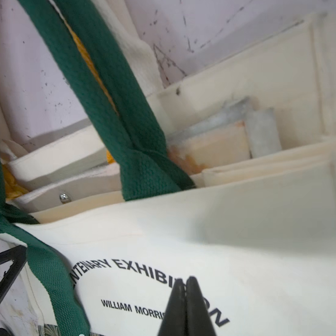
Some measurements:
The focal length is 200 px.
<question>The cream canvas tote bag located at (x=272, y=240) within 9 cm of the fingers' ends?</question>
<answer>yep</answer>
